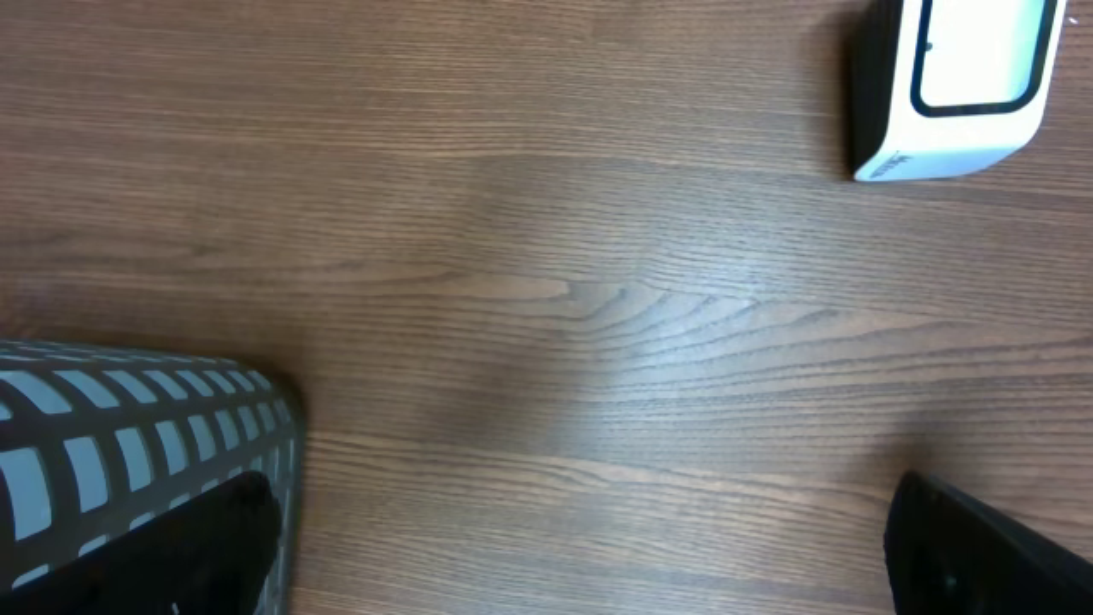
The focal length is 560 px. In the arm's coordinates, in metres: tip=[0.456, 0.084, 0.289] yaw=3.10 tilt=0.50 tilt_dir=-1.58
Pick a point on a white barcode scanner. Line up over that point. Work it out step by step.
White barcode scanner: at (953, 57)
Going straight down, the gripper lands at: (552, 376)
Offset right in the image ≈ 0.224 m
Offset up in the image ≈ 0.186 m
Image right, in the arm's axes = (cos(yaw), sin(yaw)) = (cos(3.10), sin(3.10)) = (-0.999, 0.042)
Image up, in the arm's axes = (-sin(yaw), cos(yaw)) = (-0.042, -0.999)
Move = offset right × image right + offset up × image up = 0.224 × (-0.999, 0.042) + 0.186 × (-0.042, -0.999) = (-0.232, -0.176) m
Target = tip + move = (0.456, 0.084) + (-0.232, -0.176) = (0.224, -0.092) m
Distance to move = √((-0.232)² + (-0.176)²) = 0.291 m
Already lined up (within 0.02 m)? 0.291 ≥ 0.02, so no
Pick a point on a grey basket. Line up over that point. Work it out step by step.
Grey basket: at (134, 426)
Going straight down, the gripper lands at: (552, 376)
Offset right in the image ≈ -0.156 m
Offset up in the image ≈ -0.007 m
Image right, in the arm's axes = (cos(yaw), sin(yaw)) = (cos(3.10), sin(3.10)) = (-0.999, 0.042)
Image up, in the arm's axes = (-sin(yaw), cos(yaw)) = (-0.042, -0.999)
Move = offset right × image right + offset up × image up = -0.156 × (-0.999, 0.042) + (-0.007) × (-0.042, -0.999) = (0.156, 0.000) m
Target = tip + move = (0.456, 0.084) + (0.156, 0.000) = (0.612, 0.084) m
Distance to move = √(0.156² + 0.000²) = 0.156 m
Already lined up (within 0.02 m)? 0.156 ≥ 0.02, so no
